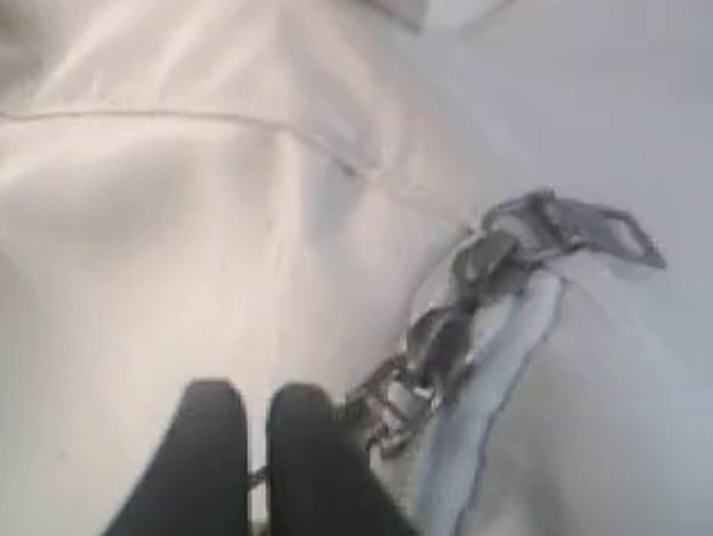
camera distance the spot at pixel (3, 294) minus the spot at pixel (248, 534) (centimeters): 24
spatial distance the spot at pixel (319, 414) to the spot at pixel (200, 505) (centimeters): 2
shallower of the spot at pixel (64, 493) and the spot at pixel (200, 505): spot at pixel (200, 505)
